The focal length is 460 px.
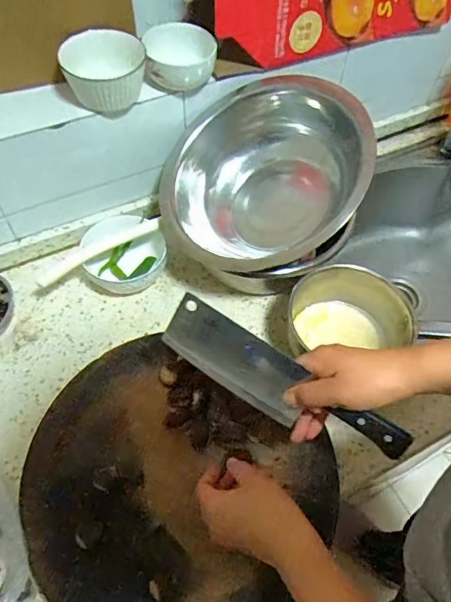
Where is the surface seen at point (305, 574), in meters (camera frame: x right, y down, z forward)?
(0.064, 0.219, 0.370)

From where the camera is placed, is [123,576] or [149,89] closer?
[123,576]

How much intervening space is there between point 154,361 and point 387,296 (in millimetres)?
342

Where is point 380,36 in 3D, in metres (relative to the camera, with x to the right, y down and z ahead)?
(0.267, -0.455, 0.795)

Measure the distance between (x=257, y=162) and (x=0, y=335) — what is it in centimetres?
47.6

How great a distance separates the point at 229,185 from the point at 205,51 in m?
0.195

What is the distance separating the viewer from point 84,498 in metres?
0.517

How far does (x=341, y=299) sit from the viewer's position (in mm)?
698

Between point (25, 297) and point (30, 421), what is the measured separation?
0.202m

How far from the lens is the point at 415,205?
104.3 cm

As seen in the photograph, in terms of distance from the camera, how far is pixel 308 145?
28.15 inches

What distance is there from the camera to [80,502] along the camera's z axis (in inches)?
20.25

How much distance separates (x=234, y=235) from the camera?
0.732 metres

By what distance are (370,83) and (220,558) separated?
2.815ft

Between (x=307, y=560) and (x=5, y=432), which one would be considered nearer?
(x=307, y=560)

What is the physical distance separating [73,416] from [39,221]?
331mm

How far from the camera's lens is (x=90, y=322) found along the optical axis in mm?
702

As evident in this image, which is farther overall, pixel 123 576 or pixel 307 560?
pixel 123 576

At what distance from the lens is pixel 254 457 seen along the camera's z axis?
559mm

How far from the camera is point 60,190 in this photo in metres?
0.717

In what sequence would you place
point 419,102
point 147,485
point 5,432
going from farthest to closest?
1. point 419,102
2. point 5,432
3. point 147,485

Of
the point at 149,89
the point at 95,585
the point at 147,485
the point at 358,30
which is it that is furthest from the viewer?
the point at 358,30

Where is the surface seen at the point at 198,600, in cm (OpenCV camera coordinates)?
(-2.8, 31.0, 47.9)
